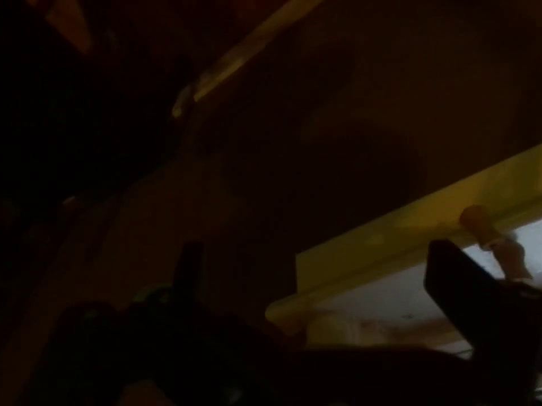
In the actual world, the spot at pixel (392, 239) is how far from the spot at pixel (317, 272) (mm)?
82
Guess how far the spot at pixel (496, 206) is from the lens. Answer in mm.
323
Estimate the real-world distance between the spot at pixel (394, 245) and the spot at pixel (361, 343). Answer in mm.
94
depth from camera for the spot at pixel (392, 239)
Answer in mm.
372
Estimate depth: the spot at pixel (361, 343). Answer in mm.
377
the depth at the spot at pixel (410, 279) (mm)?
345
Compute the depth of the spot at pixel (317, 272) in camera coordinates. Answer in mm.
414
